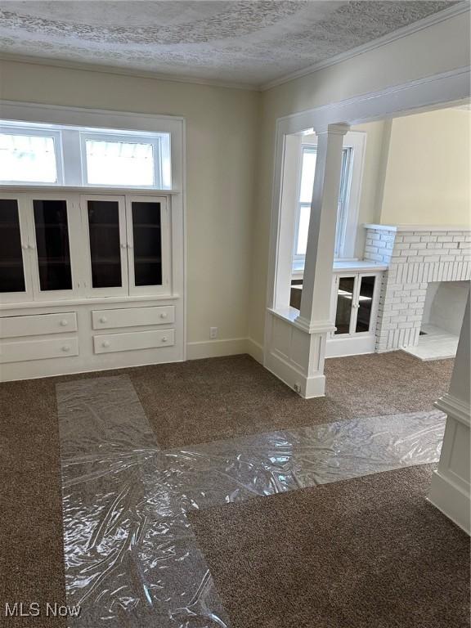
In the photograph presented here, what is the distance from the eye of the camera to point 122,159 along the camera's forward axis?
4.00m

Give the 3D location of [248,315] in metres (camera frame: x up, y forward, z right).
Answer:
(-0.01, 4.66, 0.14)

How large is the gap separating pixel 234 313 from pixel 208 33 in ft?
8.35

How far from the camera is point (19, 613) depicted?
5.81 feet

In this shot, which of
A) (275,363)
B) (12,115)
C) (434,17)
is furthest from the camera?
(275,363)

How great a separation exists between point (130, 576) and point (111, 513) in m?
0.42

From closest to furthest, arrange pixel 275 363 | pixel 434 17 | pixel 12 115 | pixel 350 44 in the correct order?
1. pixel 434 17
2. pixel 350 44
3. pixel 12 115
4. pixel 275 363

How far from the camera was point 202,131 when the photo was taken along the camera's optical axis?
13.2 feet

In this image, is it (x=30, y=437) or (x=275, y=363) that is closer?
(x=30, y=437)

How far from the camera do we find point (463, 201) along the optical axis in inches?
193

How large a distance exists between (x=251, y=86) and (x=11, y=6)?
7.22 ft

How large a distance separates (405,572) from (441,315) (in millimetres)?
4056

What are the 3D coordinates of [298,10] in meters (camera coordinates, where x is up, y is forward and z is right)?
(1.49, 2.22, 0.31)

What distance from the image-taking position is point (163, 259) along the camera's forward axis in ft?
13.6

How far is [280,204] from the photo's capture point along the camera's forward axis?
3.90m

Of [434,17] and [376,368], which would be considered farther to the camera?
[376,368]

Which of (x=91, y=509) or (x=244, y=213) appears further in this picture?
(x=244, y=213)

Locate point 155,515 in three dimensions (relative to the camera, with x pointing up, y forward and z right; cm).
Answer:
(-103, 232, -41)

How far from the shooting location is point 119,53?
3188mm

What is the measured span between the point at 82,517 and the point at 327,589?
48.3 inches

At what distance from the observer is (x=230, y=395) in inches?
147

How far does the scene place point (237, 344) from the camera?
4672mm

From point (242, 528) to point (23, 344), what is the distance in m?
2.54
